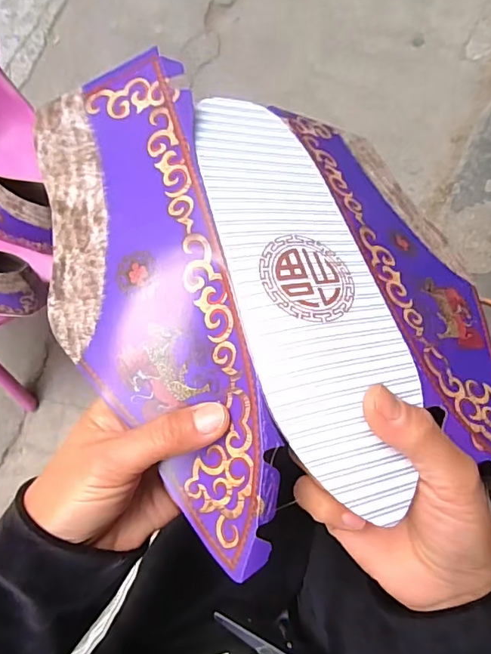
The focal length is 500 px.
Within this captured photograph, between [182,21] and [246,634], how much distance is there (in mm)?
1025

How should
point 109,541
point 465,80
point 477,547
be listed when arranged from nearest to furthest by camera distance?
point 477,547 < point 109,541 < point 465,80

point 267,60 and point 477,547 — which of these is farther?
point 267,60

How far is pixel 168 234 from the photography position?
253mm

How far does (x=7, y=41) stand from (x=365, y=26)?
65.1cm

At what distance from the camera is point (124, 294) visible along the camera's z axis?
0.25 metres

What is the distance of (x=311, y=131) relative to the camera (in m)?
0.34

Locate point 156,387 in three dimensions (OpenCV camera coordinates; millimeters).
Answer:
(-44, 32, 245)

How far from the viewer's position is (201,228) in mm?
250

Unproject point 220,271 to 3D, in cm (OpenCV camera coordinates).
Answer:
(-1.2, -2.3, 24.1)

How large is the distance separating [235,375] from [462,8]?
101.5 centimetres

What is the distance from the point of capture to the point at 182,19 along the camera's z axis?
1.01 metres

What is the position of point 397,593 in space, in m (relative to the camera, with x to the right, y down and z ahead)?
(0.077, 0.136, 0.233)

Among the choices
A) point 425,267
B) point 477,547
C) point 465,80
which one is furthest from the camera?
point 465,80

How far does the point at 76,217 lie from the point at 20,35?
36.39 inches

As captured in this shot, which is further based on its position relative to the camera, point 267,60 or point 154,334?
point 267,60

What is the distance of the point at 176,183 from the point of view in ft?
0.86

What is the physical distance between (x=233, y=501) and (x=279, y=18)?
99.9 cm

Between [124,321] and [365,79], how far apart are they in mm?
873

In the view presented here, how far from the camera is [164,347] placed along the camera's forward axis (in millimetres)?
247

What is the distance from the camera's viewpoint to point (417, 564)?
22.9cm

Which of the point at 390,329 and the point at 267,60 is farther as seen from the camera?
the point at 267,60

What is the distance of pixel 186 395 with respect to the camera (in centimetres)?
24.1
